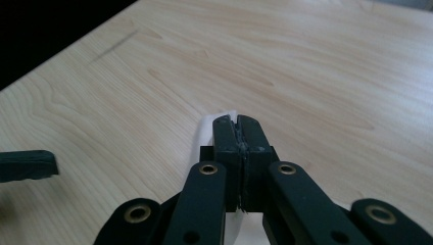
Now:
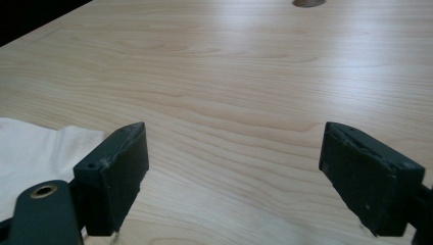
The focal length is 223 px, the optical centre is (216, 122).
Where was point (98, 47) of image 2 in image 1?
[189, 115]
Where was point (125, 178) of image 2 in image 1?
on the gripper
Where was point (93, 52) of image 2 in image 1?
[182, 127]
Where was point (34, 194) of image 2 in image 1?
on the gripper
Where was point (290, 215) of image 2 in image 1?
out of view
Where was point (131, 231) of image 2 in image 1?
out of view
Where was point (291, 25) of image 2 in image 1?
out of view
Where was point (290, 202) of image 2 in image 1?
out of view
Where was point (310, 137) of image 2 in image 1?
out of view
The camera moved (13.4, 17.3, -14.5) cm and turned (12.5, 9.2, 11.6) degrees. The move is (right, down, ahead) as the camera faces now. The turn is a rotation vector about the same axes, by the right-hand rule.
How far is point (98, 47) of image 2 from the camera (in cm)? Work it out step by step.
Match in image 1: (189, 115)
Lens distortion: small
Without the rotation = (189, 115) rotated by (-12.5, -9.2, -11.6) degrees = (155, 174)
Parallax in y = 174 − 47 = 127 px
Pixels from centre = 174 − 122 = 52 px
Depth = (focal length × move down − pixels from centre × move ahead) ÷ parallax = (223 × 17.3 − 52 × (-14.5)) ÷ 127 = (3857.9 − (-754)) ÷ 127 = 4611.9 ÷ 127 = 36.3 cm
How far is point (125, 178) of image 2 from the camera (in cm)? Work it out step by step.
Match in image 1: it moves with the camera, so can't triangulate
Depth by eye ≈ 7.5 cm
